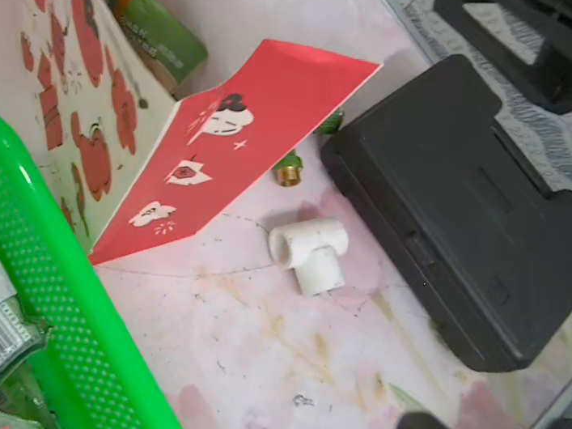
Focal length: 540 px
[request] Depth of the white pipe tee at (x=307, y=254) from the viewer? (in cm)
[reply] 49 cm.
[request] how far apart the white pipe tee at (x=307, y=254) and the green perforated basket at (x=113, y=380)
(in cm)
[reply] 20 cm.
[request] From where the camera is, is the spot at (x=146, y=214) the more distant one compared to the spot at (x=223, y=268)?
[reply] No.
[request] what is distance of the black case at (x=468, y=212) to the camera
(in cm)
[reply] 54 cm.
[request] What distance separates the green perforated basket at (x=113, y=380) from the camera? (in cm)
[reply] 34 cm.
